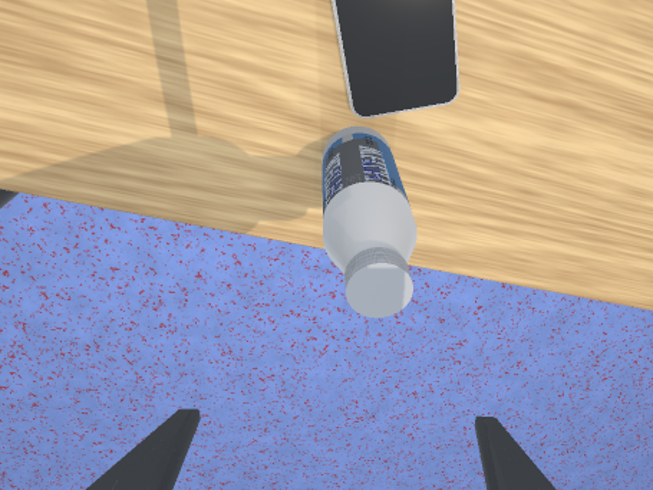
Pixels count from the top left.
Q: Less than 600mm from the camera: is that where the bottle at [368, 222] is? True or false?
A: True.
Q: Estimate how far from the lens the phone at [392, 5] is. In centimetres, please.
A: 29.7cm.
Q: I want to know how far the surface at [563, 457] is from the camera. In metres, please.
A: 1.680m.
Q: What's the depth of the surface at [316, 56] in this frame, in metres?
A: 0.320m.
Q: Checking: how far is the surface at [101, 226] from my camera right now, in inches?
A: 47.1in.
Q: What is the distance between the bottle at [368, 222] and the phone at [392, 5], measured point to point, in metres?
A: 0.145m.
